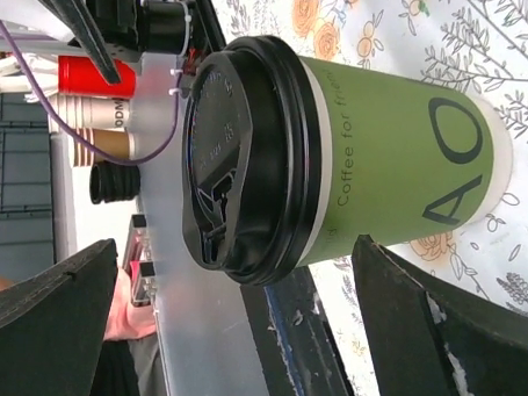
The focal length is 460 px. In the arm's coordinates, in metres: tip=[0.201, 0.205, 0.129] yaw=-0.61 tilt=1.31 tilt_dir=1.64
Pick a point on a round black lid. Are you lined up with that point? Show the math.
Round black lid: at (251, 145)
Where the gripper would land if lowered straight down: (248, 248)
Offset right in the image ≈ 0.016 m
Offset up in the image ≈ 0.032 m
Image right, in the arm's axes = (cos(yaw), sin(yaw)) = (cos(-0.61), sin(-0.61)) = (0.820, -0.573)
Image up, in the arm's axes = (-sin(yaw), cos(yaw)) = (0.573, 0.820)
Move = offset right * image right + offset up * image up = 0.016 * (0.820, -0.573) + 0.032 * (0.573, 0.820) = (0.031, 0.017) m
Target = tip + move = (0.201, 0.205) + (0.031, 0.017) = (0.232, 0.222) m
Length of the move = sqrt(0.031^2 + 0.017^2) = 0.035 m
Lined up (within 0.02 m)? 0.035 >= 0.02, so no
